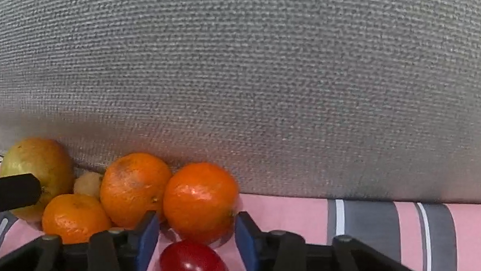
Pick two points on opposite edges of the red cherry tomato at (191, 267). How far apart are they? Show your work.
Physical span ≈ 3.0 cm
Opposite edges: (158, 267), (228, 267)
Span in pixels = 228 - 158 = 70 px
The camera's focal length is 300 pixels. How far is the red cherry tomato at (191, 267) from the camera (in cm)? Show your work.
Distance from the camera = focal length · physical span / span in pixels = 300 · 3.0 / 70 = 12.9 cm
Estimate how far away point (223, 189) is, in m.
0.13
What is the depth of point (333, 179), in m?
0.15
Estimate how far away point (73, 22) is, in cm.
12.4
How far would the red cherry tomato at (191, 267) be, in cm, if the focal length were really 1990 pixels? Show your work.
Distance from the camera = focal length · physical span / span in pixels = 1990 · 3.0 / 70 = 85.3 cm
